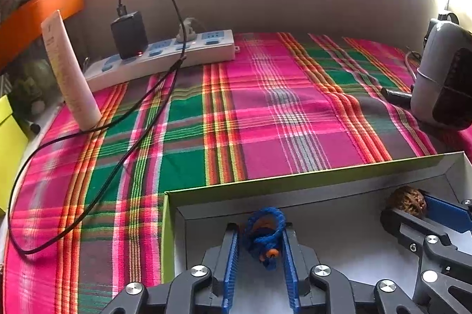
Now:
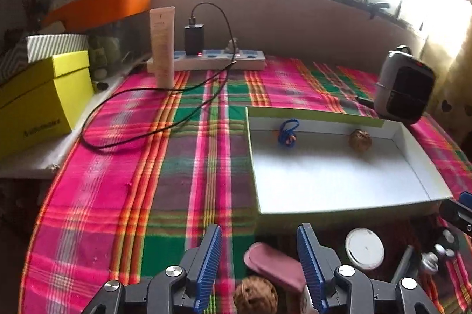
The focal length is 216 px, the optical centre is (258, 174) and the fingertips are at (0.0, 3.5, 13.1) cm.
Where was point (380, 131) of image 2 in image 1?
[432, 170]
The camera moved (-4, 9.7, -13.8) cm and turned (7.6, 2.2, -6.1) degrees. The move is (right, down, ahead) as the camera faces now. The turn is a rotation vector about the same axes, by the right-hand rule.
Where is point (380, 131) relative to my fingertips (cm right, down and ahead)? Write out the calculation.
Same point in image 1: (432, 170)
Lens distortion: too large to triangulate
Depth ≈ 28.5 cm
Right of the camera ≈ 18.5 cm
Down from the camera ≈ -6.6 cm
Offset = (right, down, depth) - fingertips = (18.5, -6.6, 28.5) - (0.0, 3.5, 13.1) = (18.5, -10.1, 15.4) cm
Between the fingers? no
